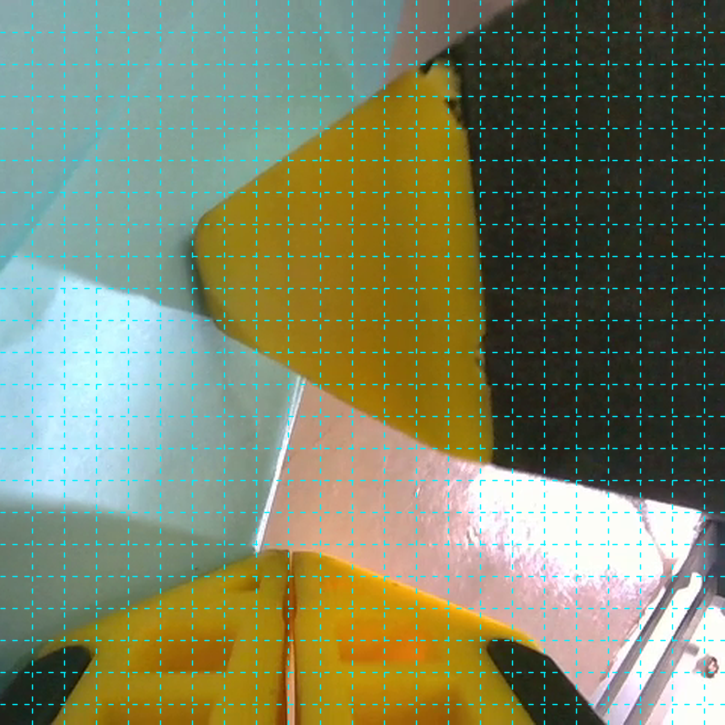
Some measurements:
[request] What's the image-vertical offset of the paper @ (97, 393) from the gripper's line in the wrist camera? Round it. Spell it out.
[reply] Four centimetres up
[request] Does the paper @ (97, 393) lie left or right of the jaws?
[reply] Left
